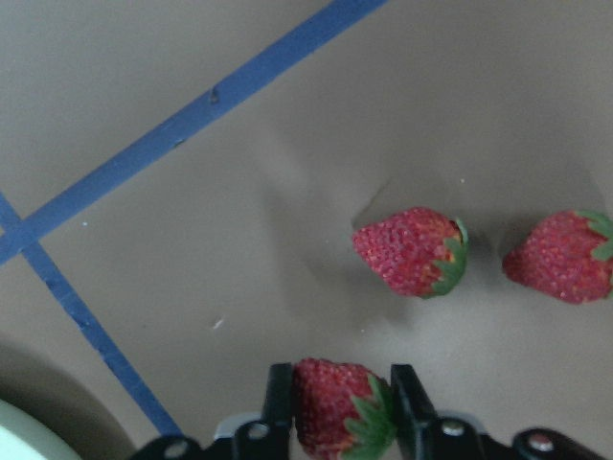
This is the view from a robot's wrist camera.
Question: The strawberry at column 562, row 261 within 0.05 m of the fingers' ends? Return JSON.
Answer: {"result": false}

